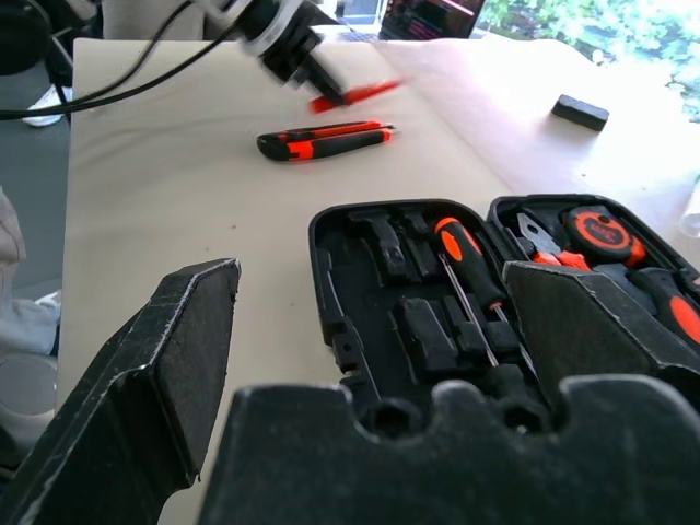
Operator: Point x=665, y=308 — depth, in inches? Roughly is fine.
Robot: 12 in
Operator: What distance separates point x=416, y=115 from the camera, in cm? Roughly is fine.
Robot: 49 cm
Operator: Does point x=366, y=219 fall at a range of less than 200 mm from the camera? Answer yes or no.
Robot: no
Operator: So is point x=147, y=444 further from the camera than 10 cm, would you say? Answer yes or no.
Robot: no
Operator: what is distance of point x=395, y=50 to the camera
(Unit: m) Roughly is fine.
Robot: 0.62 m
